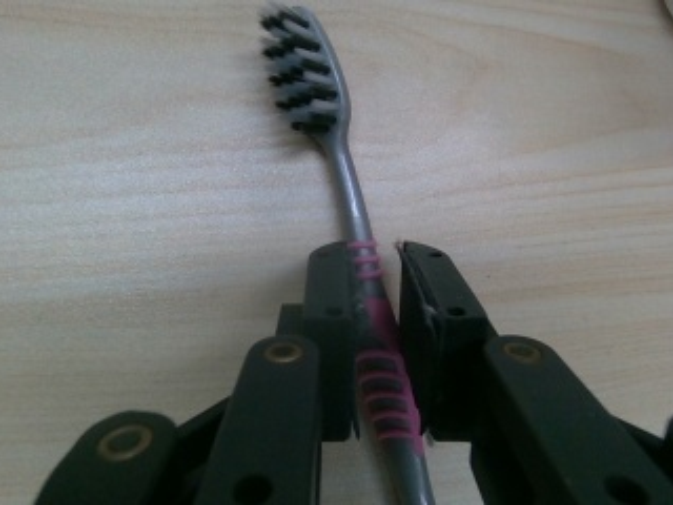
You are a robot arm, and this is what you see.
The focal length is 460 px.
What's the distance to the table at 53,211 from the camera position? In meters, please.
0.103 m, roughly.
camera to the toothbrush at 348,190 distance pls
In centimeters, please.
Around 11.4 cm.
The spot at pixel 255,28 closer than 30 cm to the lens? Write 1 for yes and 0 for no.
1
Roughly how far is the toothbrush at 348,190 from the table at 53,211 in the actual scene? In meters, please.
I get 0.068 m.
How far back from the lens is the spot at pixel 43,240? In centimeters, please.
The spot at pixel 43,240 sits about 10.2 cm away.
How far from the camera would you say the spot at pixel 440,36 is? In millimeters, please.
It's about 122 mm away.
